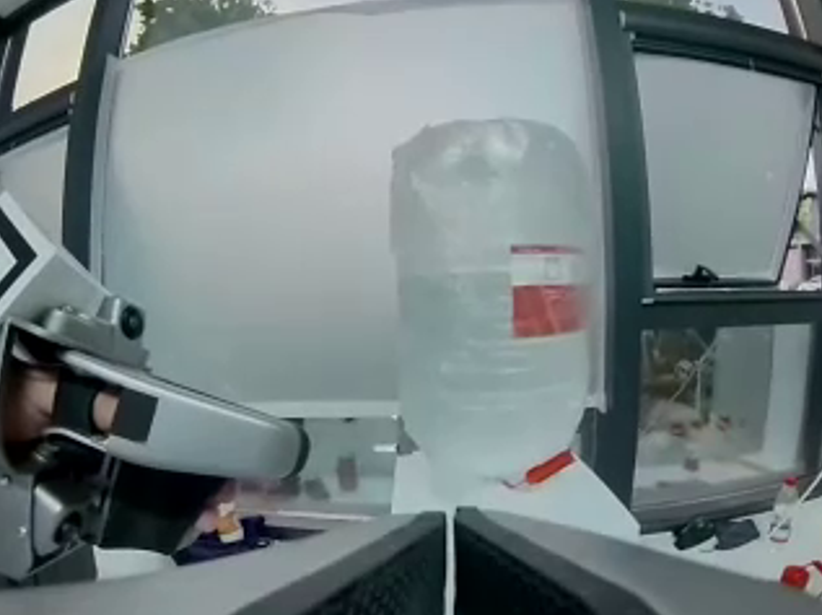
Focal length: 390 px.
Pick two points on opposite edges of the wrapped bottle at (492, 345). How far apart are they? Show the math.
Actual size: about 42.4 cm
Edge pixels: (492, 120), (492, 481)
Apparent size = 481 - 120 = 361 px
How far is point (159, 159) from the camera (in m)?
1.035
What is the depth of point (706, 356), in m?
1.159
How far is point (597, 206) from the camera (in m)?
0.989
